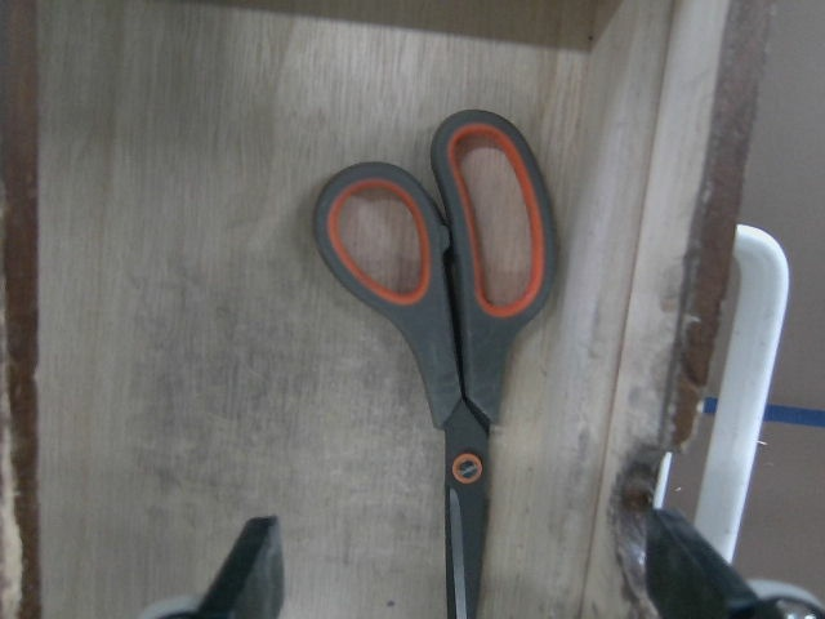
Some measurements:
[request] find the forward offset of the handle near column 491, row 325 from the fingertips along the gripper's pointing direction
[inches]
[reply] 1.8
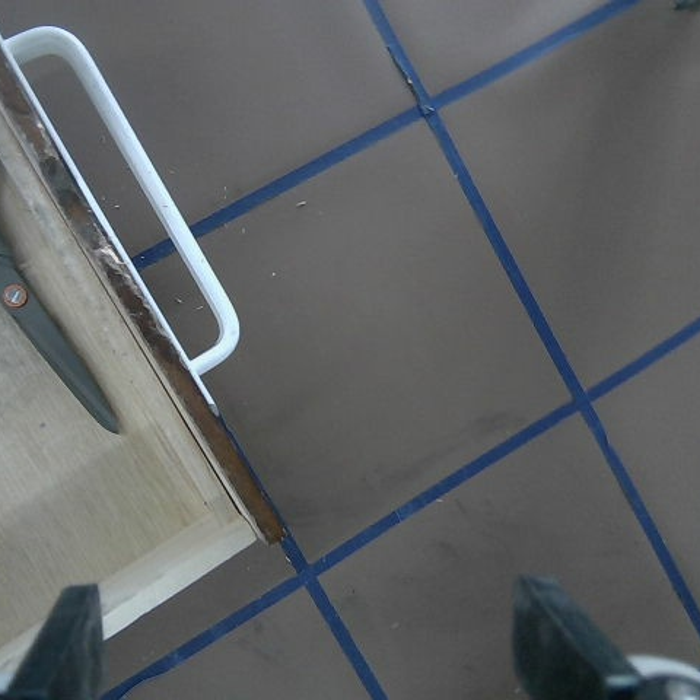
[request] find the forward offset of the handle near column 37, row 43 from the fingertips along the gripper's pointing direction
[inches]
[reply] 5.8
